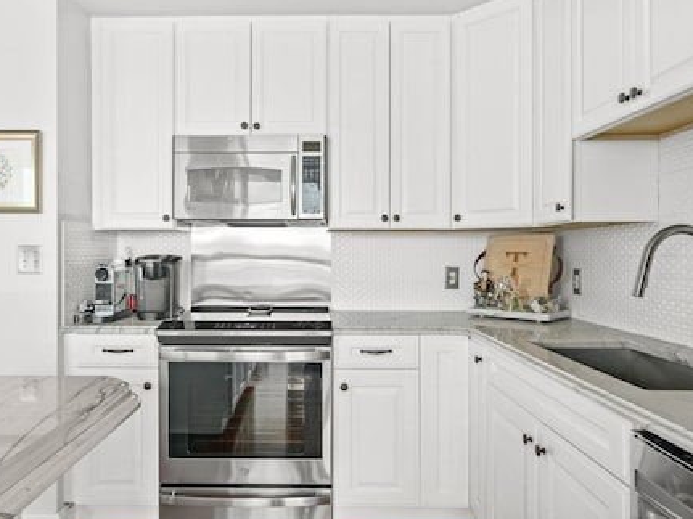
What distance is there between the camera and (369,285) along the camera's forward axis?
3.07 meters

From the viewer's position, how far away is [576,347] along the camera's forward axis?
2068 millimetres

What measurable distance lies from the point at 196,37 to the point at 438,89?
123 cm

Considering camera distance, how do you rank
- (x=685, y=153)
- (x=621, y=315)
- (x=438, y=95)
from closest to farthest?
(x=685, y=153) → (x=621, y=315) → (x=438, y=95)

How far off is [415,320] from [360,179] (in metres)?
0.74

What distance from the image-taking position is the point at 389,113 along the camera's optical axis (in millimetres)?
2748

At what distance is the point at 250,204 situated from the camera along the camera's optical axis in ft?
8.78

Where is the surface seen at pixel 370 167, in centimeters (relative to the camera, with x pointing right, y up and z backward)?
(12, 46, -275)

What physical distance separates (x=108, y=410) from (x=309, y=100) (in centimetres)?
208

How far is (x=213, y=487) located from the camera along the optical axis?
2436mm

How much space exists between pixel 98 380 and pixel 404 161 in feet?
6.47

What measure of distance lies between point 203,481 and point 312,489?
48 cm

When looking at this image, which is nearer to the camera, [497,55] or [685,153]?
[685,153]

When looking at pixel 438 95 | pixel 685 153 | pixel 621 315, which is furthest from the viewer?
pixel 438 95

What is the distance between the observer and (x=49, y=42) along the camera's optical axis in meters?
2.33

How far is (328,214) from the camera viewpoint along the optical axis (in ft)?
9.08

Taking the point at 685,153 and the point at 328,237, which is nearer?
the point at 685,153

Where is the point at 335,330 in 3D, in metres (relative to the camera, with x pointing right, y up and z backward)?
(-0.05, -0.31, -2.46)

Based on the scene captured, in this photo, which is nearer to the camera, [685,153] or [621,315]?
[685,153]

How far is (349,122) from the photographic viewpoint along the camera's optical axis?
8.97 feet

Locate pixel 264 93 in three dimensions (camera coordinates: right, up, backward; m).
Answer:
(-0.41, 0.83, -2.70)

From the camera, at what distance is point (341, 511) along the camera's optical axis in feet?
8.31

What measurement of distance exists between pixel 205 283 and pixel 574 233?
75.5 inches
